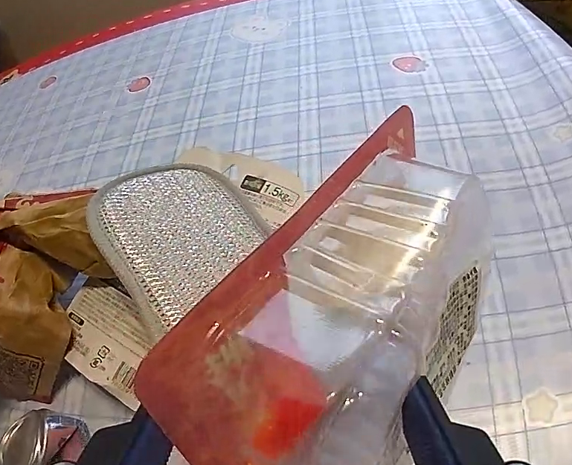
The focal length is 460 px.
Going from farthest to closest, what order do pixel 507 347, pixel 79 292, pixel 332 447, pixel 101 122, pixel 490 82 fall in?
pixel 101 122 → pixel 490 82 → pixel 79 292 → pixel 507 347 → pixel 332 447

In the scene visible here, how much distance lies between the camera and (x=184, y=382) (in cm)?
9.7

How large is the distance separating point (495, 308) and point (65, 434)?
262 millimetres

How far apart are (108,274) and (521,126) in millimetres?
301

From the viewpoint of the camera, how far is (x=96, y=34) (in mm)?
577

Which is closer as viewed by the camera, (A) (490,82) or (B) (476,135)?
(B) (476,135)

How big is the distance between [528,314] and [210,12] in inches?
19.06

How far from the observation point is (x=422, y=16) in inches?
16.18

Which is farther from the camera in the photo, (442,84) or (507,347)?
(442,84)

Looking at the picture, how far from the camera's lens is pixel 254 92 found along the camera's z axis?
1.283 feet

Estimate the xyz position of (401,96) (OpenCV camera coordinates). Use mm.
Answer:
(91, -109, 347)

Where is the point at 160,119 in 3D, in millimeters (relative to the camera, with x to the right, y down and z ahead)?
(-115, -105, 404)

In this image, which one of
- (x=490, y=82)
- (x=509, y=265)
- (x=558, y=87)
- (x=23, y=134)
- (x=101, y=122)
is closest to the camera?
(x=509, y=265)

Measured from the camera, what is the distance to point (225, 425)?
0.102 meters

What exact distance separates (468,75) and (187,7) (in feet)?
1.246

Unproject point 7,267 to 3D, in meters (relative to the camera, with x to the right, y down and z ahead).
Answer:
(-0.169, 0.018, 0.241)

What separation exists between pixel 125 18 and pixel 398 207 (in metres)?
1.426

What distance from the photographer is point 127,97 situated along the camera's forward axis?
0.444 m

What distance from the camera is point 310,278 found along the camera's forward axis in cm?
12.0

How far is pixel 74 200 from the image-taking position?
0.833ft

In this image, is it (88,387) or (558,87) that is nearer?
(88,387)

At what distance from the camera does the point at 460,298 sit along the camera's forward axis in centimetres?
14.0

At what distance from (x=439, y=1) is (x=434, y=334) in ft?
1.390
